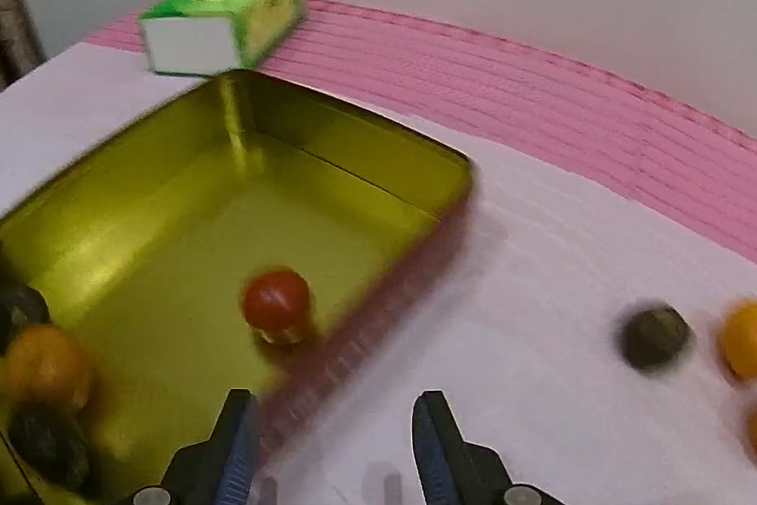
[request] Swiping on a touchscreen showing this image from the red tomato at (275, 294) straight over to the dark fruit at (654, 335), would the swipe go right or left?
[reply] right
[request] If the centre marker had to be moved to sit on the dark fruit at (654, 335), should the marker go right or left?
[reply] right
